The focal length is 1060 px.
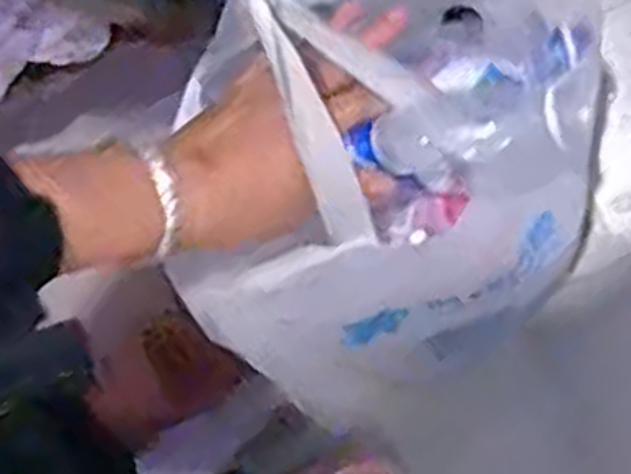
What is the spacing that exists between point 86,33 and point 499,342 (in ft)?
1.427

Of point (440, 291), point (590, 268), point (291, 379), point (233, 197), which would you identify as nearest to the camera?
point (233, 197)

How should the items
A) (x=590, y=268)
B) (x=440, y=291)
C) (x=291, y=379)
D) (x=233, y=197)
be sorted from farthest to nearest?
(x=590, y=268) → (x=291, y=379) → (x=440, y=291) → (x=233, y=197)

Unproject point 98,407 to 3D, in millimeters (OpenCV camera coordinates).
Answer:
(-186, 145, 937)

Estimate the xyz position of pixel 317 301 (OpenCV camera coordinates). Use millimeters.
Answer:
(2, 38, 643)

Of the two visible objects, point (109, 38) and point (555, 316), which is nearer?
point (109, 38)

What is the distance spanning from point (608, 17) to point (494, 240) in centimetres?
32.5

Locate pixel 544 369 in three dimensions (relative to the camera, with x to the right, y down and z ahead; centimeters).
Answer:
(20.0, 11.5, 93.2)

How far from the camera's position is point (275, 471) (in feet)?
3.077

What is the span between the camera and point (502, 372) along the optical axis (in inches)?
37.06

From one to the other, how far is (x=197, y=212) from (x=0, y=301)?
102 millimetres

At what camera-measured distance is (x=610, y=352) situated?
2.992ft

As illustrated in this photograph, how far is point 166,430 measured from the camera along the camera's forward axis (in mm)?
944

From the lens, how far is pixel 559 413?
932mm

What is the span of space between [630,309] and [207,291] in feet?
1.423

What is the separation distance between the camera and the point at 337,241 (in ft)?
1.852

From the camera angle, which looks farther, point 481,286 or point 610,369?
point 610,369

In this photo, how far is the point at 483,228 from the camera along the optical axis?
25.11 inches

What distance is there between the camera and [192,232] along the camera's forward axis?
487 millimetres

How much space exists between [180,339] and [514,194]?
16.51 inches

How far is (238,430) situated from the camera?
0.951 meters

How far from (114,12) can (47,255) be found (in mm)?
412

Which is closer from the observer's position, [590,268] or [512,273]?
[512,273]
